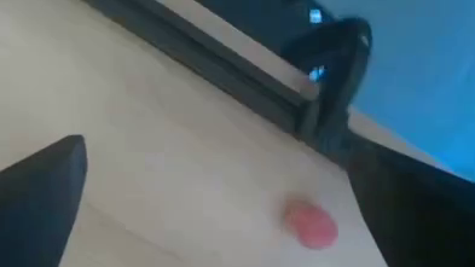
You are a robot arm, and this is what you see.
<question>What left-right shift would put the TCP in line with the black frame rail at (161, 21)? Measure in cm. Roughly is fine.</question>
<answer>For the black frame rail at (161, 21): 2 cm left.</answer>
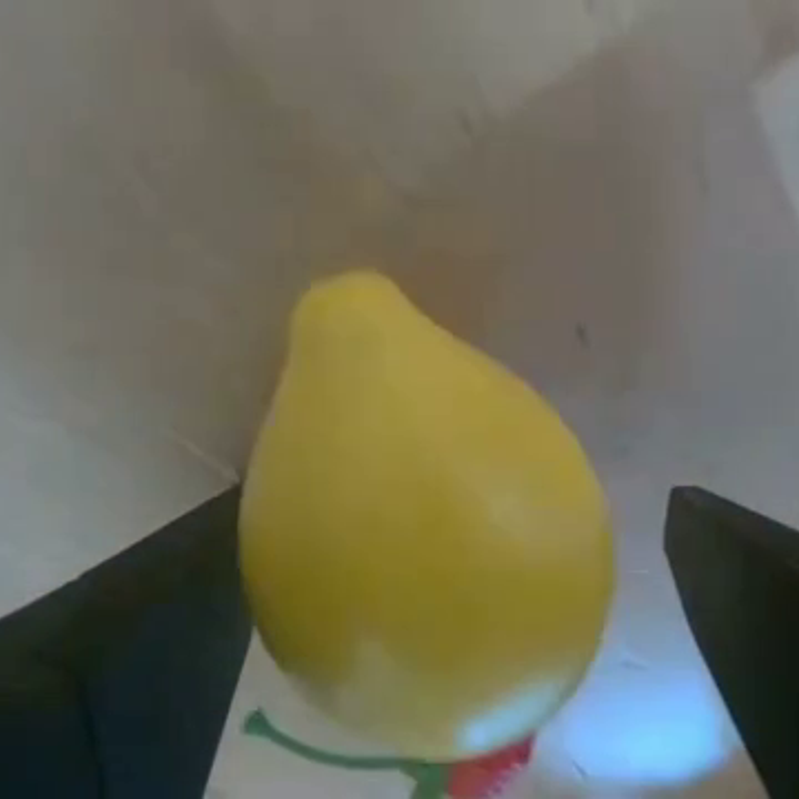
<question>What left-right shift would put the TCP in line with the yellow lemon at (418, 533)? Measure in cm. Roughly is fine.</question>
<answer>For the yellow lemon at (418, 533): 1 cm left.</answer>
